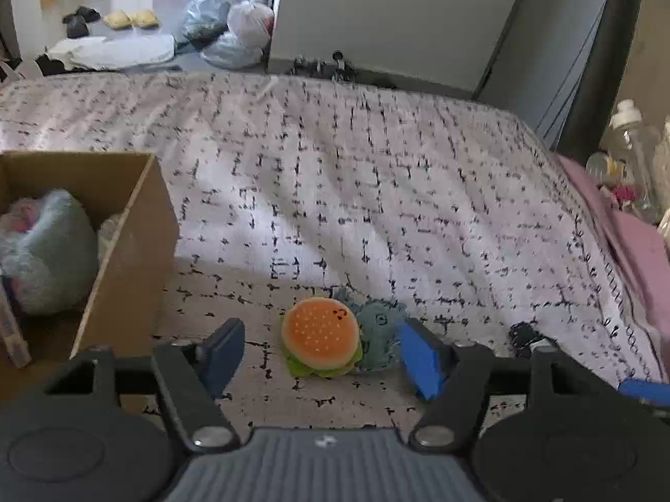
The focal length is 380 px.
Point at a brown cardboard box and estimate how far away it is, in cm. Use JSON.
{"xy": [126, 307], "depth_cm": 18.9}
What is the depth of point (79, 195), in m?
0.246
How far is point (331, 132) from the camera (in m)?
0.460
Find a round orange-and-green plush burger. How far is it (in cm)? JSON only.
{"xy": [319, 330], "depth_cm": 25.0}
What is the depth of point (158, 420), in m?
0.203
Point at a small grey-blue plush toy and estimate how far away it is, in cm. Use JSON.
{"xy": [44, 243], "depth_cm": 20.2}
